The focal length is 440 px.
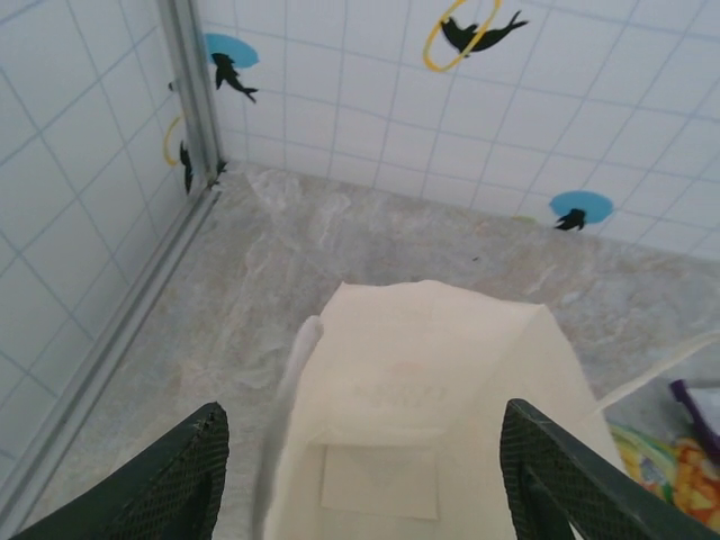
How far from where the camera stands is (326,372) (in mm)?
321

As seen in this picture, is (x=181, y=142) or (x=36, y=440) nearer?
(x=36, y=440)

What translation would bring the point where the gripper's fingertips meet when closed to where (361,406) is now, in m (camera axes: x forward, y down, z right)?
(0.275, 0.080, 0.001)

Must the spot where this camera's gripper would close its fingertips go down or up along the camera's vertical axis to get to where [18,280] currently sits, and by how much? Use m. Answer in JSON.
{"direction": "up", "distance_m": 0.025}

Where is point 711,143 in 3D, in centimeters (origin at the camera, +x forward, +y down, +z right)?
(53.7, -15.9, 43.5)

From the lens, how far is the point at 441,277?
22.86 inches

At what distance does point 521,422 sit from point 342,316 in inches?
7.21

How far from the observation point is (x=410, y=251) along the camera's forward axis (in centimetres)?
60.2

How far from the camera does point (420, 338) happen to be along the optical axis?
0.282 m

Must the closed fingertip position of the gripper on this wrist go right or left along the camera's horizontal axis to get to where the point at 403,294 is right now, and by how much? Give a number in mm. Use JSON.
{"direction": "right", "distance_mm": 24}

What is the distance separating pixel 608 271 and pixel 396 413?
411mm

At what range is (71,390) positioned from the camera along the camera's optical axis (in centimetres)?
47.3

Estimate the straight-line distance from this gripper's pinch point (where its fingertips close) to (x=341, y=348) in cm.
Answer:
20.1

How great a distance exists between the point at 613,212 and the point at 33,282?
0.725 m

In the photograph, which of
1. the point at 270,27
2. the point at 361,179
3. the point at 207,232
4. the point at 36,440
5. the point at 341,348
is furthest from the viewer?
the point at 361,179

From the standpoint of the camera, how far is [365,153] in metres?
0.651

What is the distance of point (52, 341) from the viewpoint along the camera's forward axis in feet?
1.483

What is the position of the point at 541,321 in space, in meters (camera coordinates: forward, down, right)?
(0.242, 0.027, 0.101)

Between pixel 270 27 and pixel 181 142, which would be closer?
pixel 270 27

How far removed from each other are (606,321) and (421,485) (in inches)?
12.82

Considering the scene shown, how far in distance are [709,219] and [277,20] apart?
2.115ft

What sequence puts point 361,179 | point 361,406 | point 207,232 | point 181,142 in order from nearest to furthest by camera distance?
point 361,406 → point 207,232 → point 181,142 → point 361,179

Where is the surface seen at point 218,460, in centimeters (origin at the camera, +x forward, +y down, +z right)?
(9.1, 3.9, -2.9)

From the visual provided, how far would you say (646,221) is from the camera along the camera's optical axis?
0.642m

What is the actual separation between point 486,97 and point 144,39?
0.409 meters

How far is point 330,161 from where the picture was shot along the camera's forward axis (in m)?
0.674

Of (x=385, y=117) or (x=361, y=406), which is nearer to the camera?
(x=361, y=406)
